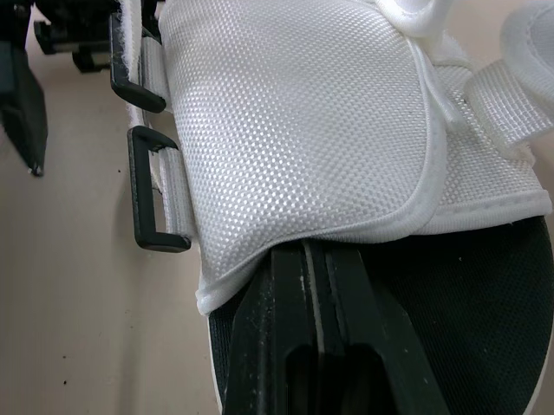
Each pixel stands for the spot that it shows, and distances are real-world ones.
Operator: Can you estimate how far the point at (214, 36) is from the point at (474, 286)?
Robot: 10.7 centimeters
Operator: what depth is the point at (474, 286) at
Robot: 9.4 centimeters
Operator: Next: the point at (273, 260) or the point at (493, 197), which is closer to the camera?
Robot: the point at (273, 260)
Operator: When you look at this photo, can you tell me which of the two, the point at (335, 187) or the point at (214, 36), is positioned farther away from the camera that took it?
Robot: the point at (214, 36)
Operator: From the camera, how far is the point at (253, 80)?
Robot: 9.3 centimeters
Operator: Quick one: depth of the point at (294, 128)?
Robot: 8.5 centimeters
